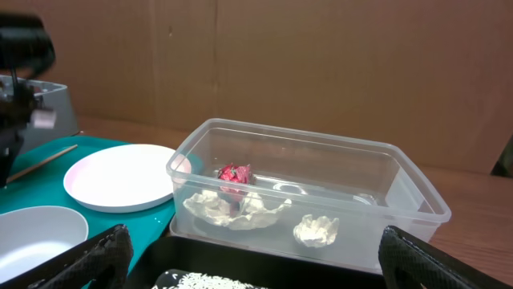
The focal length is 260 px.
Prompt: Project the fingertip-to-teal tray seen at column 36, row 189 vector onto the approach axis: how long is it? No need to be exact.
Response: ~25 centimetres

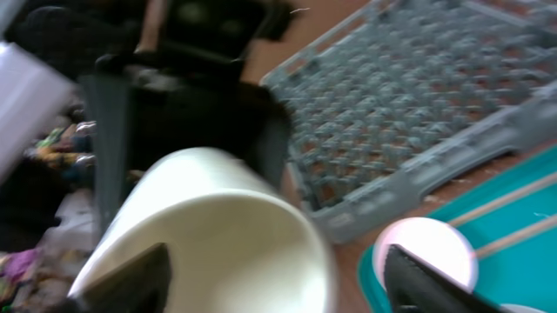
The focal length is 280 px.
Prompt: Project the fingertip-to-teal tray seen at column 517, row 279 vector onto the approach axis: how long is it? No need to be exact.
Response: ~18 centimetres

